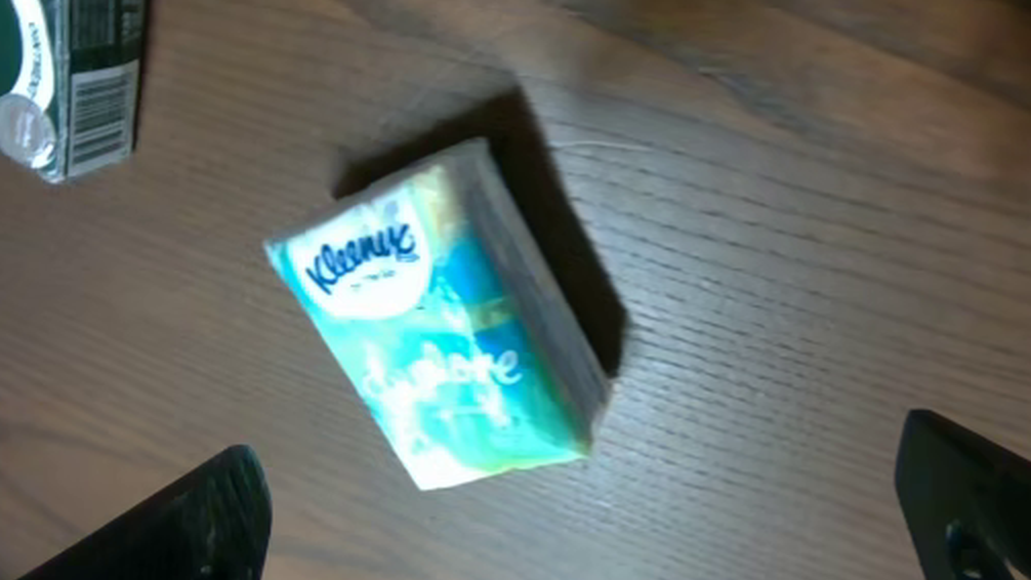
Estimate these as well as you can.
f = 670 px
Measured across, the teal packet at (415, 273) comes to 0.05 m.
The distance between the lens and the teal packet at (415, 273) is 0.14 m.
